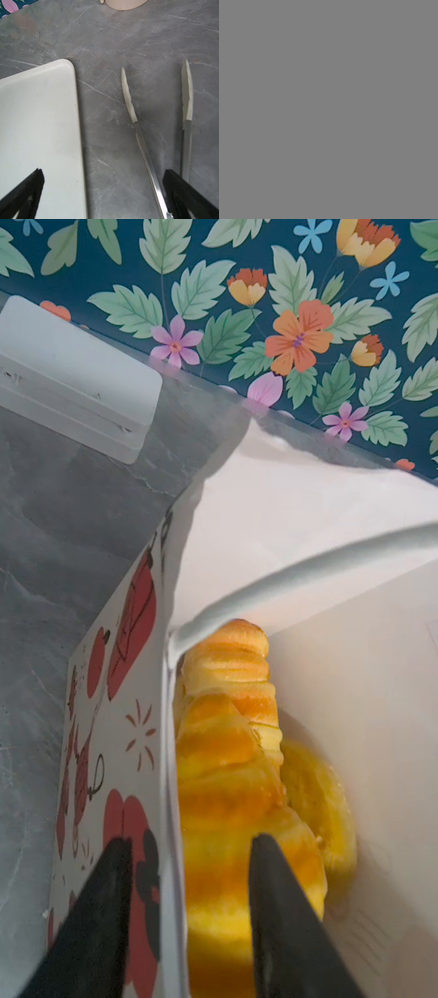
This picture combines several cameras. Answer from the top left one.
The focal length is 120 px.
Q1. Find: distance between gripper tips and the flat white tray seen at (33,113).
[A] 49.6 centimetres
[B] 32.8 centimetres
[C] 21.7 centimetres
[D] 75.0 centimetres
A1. C

